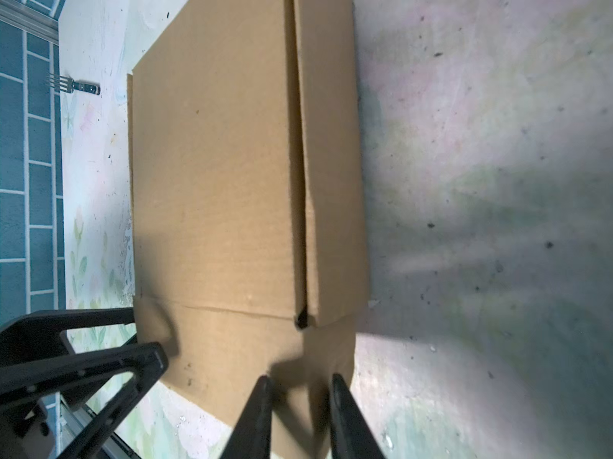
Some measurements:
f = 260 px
1. depth of point (586,96)
Answer in millimetres.
93
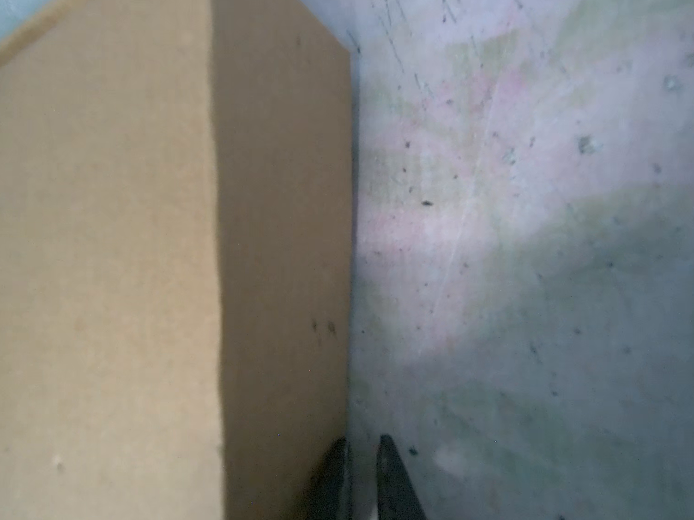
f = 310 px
2. depth of point (455,111)
Answer in millimetres.
94
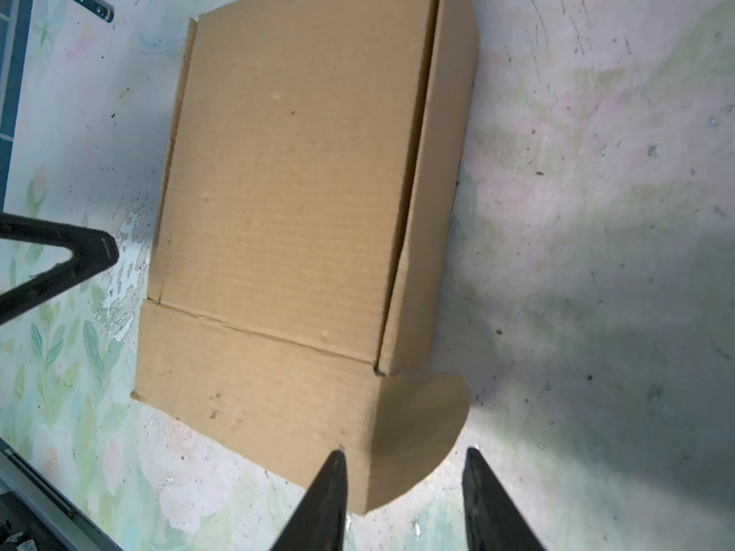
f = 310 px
3. depth of point (519,330)
Answer in millimetres.
134
